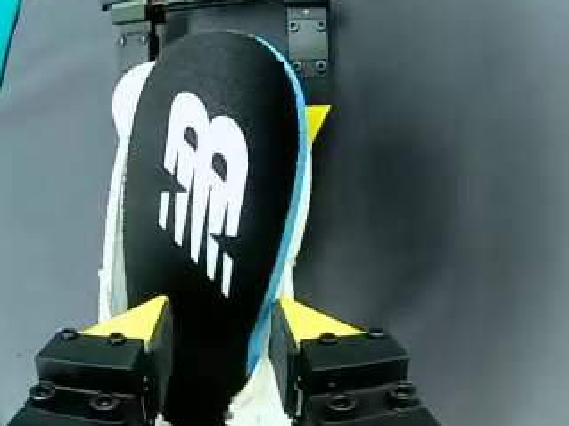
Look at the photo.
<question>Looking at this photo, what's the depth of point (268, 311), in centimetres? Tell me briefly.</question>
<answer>In camera coordinates, point (268, 311) has a depth of 11.5 centimetres.</answer>
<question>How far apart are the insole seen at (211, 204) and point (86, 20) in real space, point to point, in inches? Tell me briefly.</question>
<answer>distance from the insole seen at (211, 204) to point (86, 20) is roughly 9.3 inches</answer>
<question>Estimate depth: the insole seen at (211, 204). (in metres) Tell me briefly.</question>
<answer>The insole seen at (211, 204) sits 0.115 metres from the camera.</answer>
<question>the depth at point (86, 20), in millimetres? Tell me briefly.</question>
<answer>Point (86, 20) is at a depth of 240 millimetres.</answer>
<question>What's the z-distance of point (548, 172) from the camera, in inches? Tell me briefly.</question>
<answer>In this image, the depth of point (548, 172) is roughly 8.2 inches.</answer>
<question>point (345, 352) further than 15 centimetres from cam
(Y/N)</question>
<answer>N.</answer>
